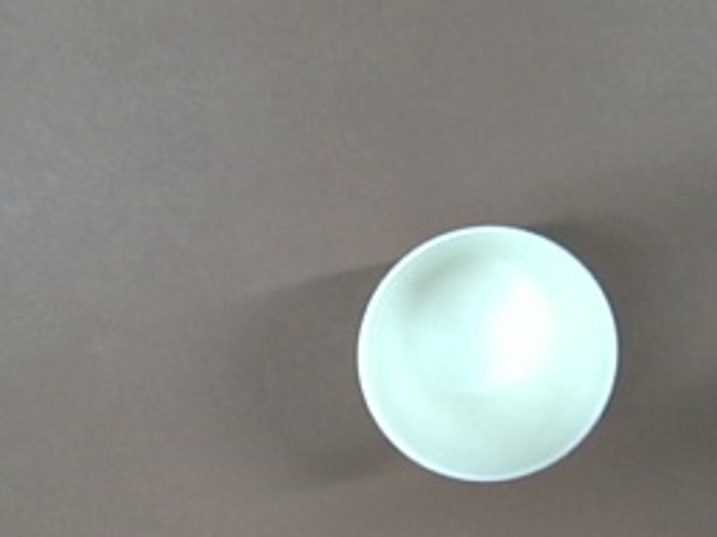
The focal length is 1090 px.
**Question:** i need the depth for pixel (611, 250)
**Answer:** approximately 16.0 in

**Question:** I'm wondering how far pixel (715, 236) is from pixel (676, 289).
**Answer:** approximately 0.9 in

**Question:** Please report the distance between the lens and pixel (676, 289).
**Answer:** approximately 16.0 in

